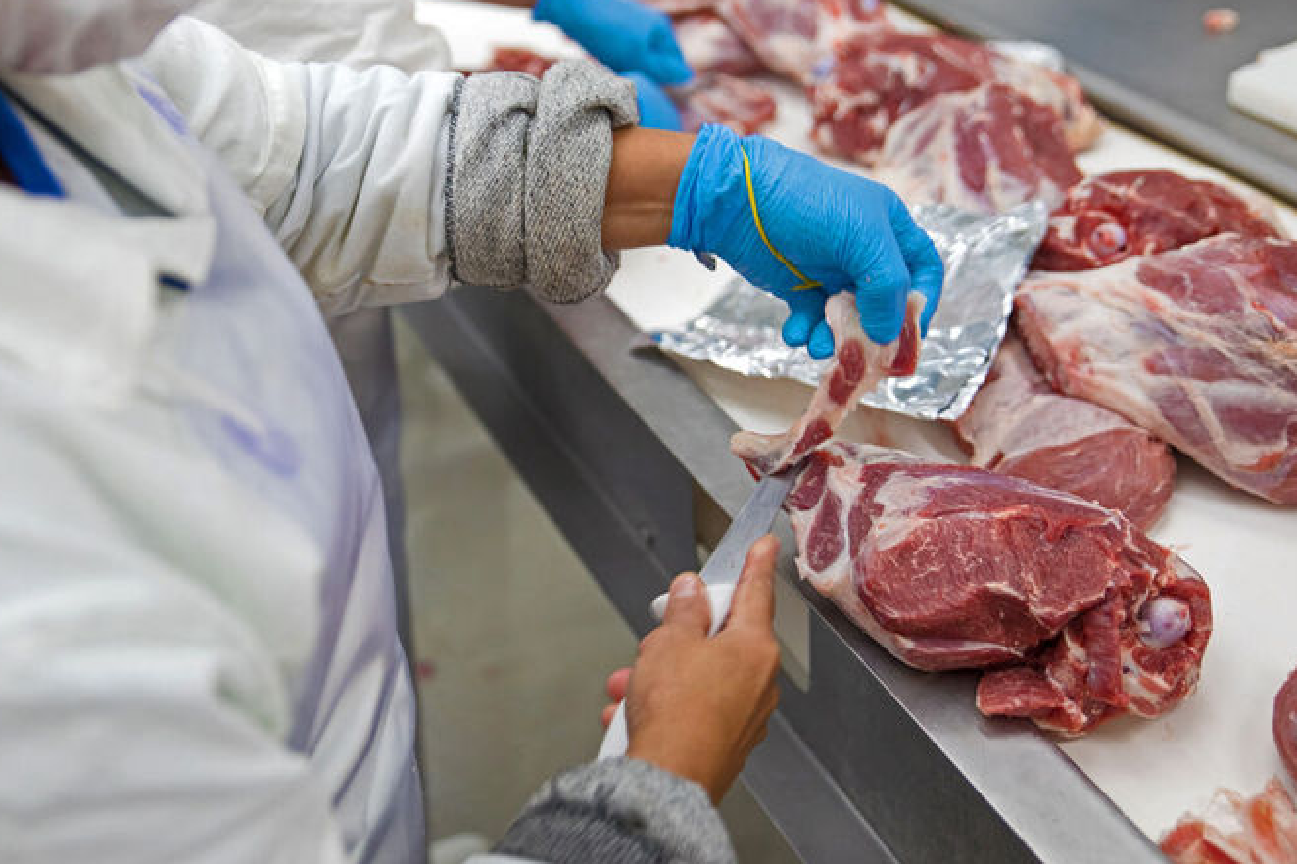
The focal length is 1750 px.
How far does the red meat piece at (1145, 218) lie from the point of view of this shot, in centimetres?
~111.0 centimetres
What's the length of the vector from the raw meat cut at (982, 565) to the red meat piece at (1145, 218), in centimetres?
~32.3 centimetres
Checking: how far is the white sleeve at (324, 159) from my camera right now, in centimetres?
~96.3 centimetres
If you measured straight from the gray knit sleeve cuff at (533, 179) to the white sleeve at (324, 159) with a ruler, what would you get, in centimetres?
~11.6 centimetres
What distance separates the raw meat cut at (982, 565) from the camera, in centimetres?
~90.0 centimetres
